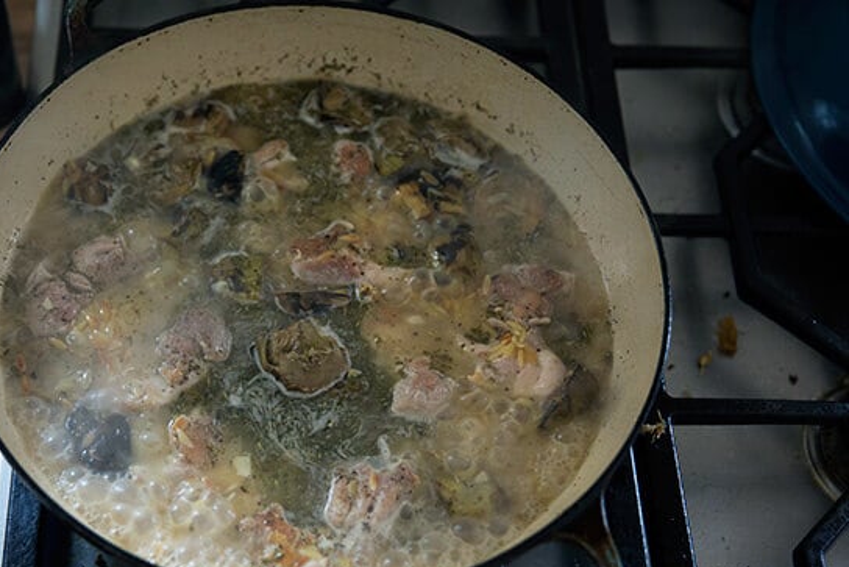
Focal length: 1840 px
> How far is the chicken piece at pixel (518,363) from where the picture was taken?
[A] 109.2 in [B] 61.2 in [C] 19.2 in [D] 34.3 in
[D] 34.3 in
